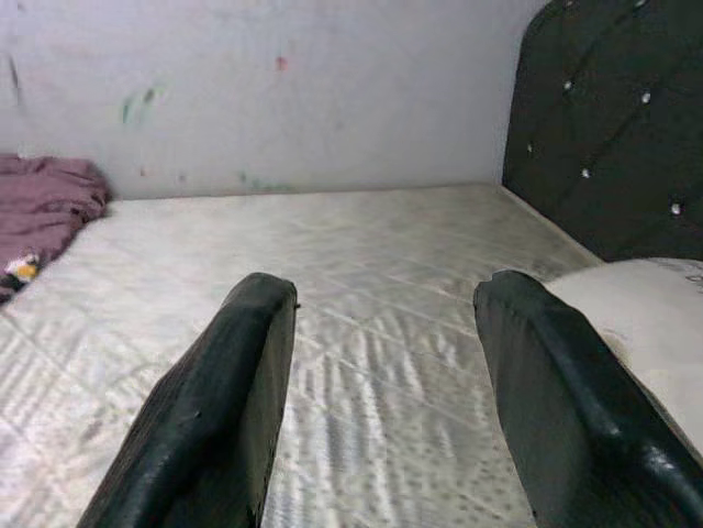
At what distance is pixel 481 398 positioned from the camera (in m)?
0.64

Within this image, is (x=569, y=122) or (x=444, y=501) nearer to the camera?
(x=444, y=501)

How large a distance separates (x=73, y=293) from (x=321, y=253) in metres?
0.52

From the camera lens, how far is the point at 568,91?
1074 mm

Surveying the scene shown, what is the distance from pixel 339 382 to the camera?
671 millimetres

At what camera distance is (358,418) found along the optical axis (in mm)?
609

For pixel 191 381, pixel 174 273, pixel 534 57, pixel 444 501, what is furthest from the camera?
pixel 534 57

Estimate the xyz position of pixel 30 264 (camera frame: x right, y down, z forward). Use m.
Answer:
(-0.700, 0.011, 0.972)

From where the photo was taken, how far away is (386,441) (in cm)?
57.6

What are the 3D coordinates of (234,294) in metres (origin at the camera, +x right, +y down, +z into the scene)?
(-0.022, 0.007, 0.084)

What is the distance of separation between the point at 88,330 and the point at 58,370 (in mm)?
101

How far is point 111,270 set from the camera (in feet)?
3.22

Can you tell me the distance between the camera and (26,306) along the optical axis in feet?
2.83

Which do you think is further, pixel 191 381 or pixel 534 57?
pixel 534 57

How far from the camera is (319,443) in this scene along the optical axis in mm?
573

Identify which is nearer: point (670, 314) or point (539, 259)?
point (670, 314)

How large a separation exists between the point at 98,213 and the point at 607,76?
1295 mm

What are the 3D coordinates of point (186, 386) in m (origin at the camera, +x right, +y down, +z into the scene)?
(-0.023, 0.018, 0.062)

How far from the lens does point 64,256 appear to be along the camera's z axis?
3.404 feet

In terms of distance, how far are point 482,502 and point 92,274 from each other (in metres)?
0.88

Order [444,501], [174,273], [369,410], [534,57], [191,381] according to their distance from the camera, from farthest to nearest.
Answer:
[534,57] > [174,273] > [369,410] > [444,501] > [191,381]

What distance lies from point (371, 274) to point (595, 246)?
0.52 meters

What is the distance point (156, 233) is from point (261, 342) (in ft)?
3.90
